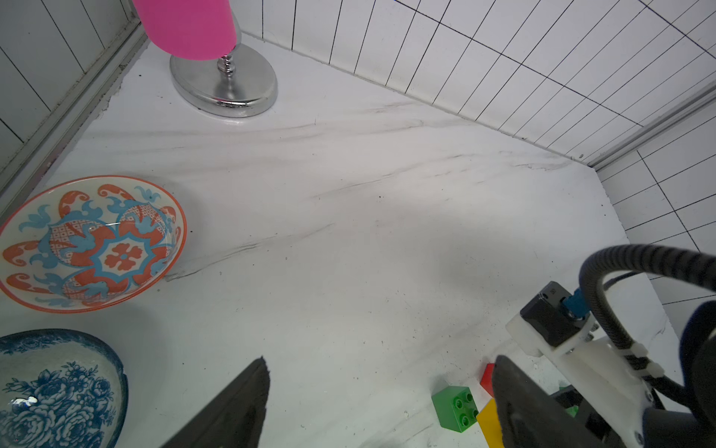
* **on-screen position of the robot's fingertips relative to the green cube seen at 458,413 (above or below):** above
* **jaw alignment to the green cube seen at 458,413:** 29 mm right, 1 mm down
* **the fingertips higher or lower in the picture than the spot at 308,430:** higher
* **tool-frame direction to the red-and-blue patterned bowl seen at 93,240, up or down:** down
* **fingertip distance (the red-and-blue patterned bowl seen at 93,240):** 312 mm
